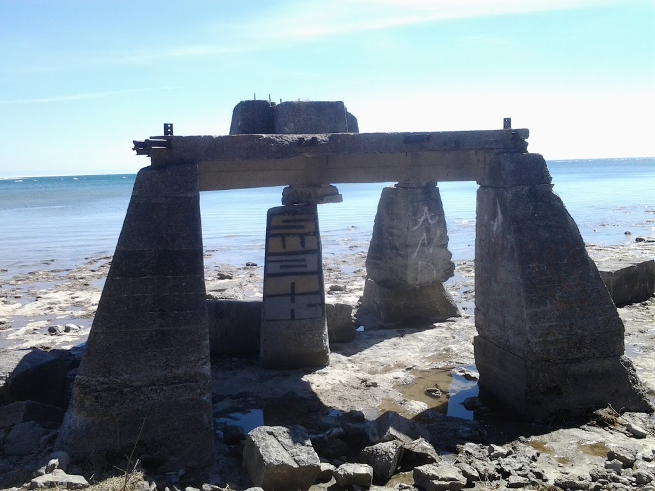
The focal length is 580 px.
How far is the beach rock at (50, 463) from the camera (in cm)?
445.7
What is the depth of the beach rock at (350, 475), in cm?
454.7
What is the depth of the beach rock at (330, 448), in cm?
523.8
